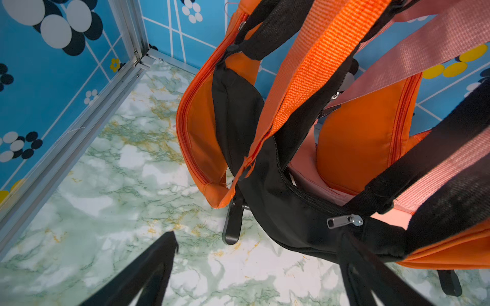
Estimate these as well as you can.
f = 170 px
**Question:** Would moving the gripper 30 mm in its pointing direction leave it still before the orange strap at (339,21)?
**Answer:** yep

**Question:** To line the hand up with the orange strap at (339,21), how far left or right, and how far up or down (mm)?
**Answer:** Approximately 43 mm right and 100 mm up.

**Question:** How far ahead, along the approach direction, is the black strap at (407,174) from the gripper fingers (mm)?
**Answer:** That'd be 62 mm.

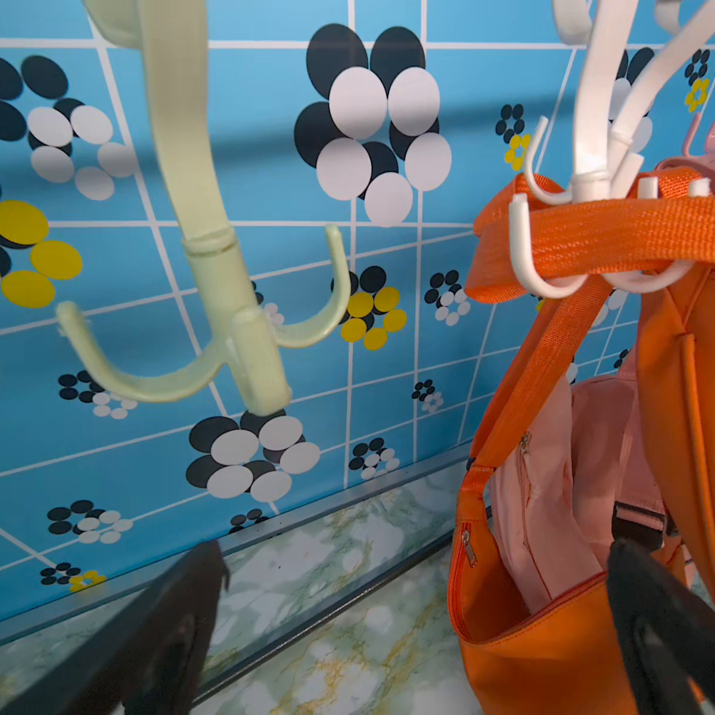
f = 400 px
**Question:** Would moving the gripper 90 mm in its pointing direction leave it still before the cream plastic hook at (162,28)?
**Answer:** nope

**Question:** To line the hand up with the cream plastic hook at (162,28), how far left or right, and how far up or down (mm)?
**Answer:** Approximately 50 mm left and 104 mm up.

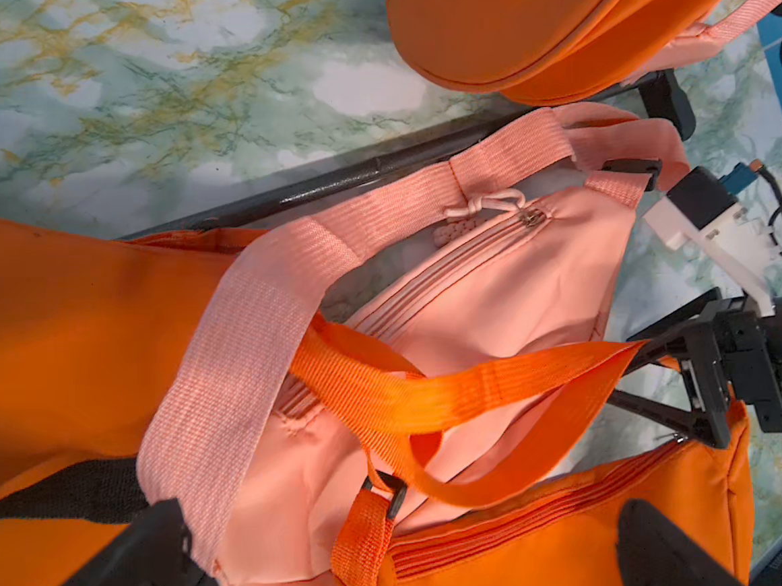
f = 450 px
**Question:** Would moving the gripper 91 mm in its pointing direction leave it still before the pink bag at (512,291)?
**Answer:** yep

